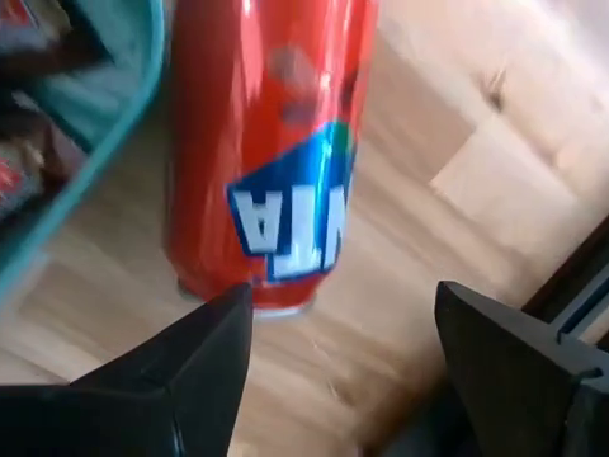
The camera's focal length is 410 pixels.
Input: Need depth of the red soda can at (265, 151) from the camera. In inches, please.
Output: Maybe 4.6 inches.
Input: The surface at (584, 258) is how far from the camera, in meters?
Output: It's about 0.213 meters away.
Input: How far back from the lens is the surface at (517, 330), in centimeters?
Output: I'd say 7.4 centimeters.
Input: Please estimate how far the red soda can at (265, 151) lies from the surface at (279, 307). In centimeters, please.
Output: About 5.2 centimeters apart.
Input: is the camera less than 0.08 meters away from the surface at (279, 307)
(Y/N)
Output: N
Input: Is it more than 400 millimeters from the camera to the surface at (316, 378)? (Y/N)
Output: N
